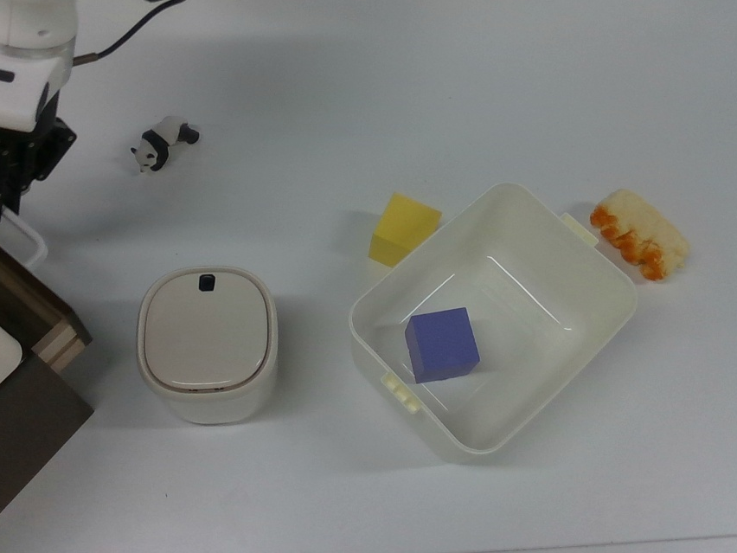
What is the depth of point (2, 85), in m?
0.567
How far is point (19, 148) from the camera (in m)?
0.690
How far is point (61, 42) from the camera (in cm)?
59.3
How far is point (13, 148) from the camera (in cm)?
68.4
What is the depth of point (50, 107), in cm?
64.4
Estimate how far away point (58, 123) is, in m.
0.722
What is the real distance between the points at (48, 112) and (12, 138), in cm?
3.6
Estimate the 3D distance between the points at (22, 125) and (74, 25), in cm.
9.0
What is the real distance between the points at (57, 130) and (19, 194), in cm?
7.4
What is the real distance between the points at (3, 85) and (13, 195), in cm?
19.7
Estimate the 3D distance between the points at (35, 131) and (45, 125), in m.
0.010
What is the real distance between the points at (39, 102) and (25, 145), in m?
0.125
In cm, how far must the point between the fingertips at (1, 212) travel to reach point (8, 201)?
1.4
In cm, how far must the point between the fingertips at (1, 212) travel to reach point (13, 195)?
2.9
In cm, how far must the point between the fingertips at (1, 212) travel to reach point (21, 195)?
3.4
